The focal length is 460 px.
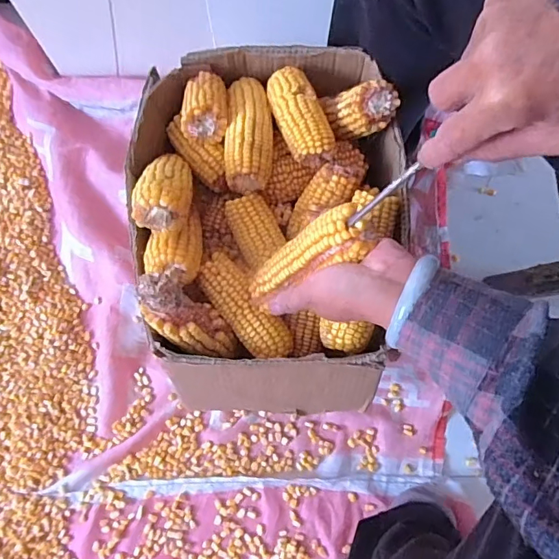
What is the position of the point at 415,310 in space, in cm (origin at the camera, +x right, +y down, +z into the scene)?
(8.9, 2.1, 30.3)

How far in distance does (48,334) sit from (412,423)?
1.721 ft

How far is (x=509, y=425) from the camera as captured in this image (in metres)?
0.251

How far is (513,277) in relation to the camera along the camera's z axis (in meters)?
0.627

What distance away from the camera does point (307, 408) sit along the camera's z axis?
47.5cm

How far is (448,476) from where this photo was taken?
622 mm

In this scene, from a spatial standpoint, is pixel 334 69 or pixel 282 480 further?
pixel 282 480

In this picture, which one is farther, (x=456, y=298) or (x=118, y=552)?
(x=118, y=552)

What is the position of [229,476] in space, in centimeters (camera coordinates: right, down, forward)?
(-6.6, 26.3, 62.1)

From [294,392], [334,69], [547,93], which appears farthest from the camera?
[334,69]

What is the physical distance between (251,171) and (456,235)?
38.8cm

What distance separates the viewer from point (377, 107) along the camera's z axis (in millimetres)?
436

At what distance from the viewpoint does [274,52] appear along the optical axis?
0.489 m

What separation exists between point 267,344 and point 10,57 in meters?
0.629

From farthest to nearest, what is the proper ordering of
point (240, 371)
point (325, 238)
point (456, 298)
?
1. point (240, 371)
2. point (325, 238)
3. point (456, 298)

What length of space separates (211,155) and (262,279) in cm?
16.8

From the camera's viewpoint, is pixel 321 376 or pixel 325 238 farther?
pixel 321 376

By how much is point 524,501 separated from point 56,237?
0.686 metres

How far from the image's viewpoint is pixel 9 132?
740 millimetres

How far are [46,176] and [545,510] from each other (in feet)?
2.474

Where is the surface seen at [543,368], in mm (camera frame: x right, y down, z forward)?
(153, 52, 270)

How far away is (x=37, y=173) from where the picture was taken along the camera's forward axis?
72.8cm

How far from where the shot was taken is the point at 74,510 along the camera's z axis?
1.998 ft
